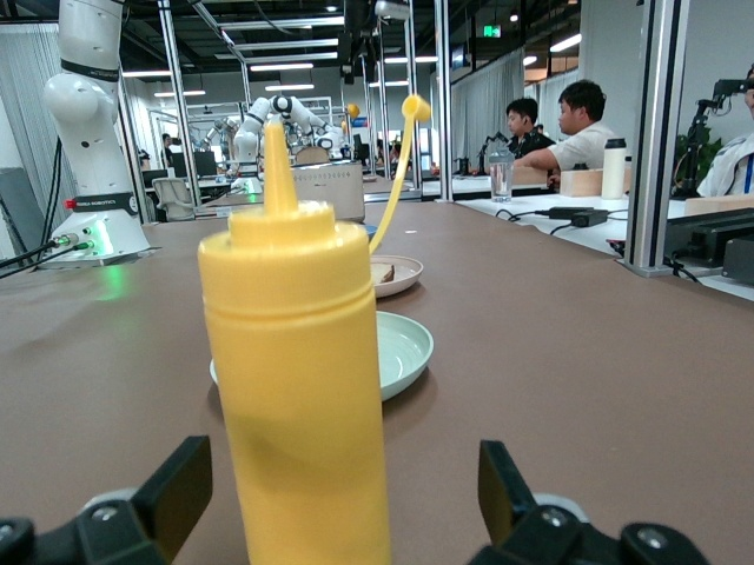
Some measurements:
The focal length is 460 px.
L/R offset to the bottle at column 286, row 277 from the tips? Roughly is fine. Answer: Left by 2cm.
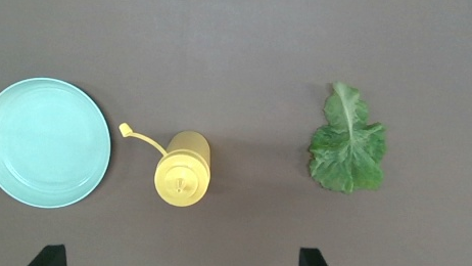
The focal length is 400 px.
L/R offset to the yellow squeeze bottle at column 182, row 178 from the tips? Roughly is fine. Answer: Left by 2cm.
